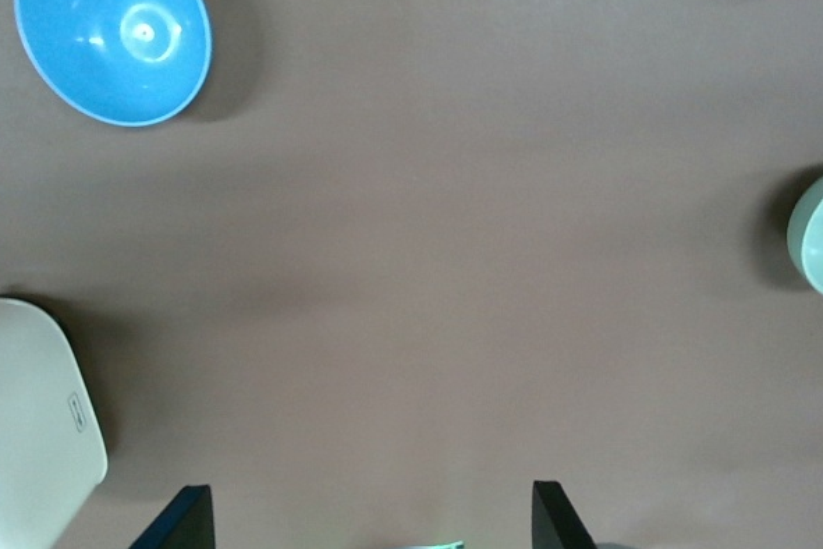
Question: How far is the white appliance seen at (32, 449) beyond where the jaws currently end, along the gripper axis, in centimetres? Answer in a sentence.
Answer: The forward distance from the fingertips along the tool axis to the white appliance seen at (32, 449) is 29.1 centimetres.

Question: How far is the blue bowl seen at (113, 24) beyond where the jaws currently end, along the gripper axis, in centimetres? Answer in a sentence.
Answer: The forward distance from the fingertips along the tool axis to the blue bowl seen at (113, 24) is 28.0 centimetres.

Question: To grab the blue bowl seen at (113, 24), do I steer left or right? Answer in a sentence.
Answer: With the gripper as reference, the blue bowl seen at (113, 24) sits to the left.

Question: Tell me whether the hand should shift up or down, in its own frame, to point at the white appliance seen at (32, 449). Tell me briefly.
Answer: Move the gripper down.

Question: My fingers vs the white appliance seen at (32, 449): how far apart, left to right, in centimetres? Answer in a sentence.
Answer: Centering the tool tip on the white appliance seen at (32, 449) calls for a sideways translation of 31.7 centimetres left.

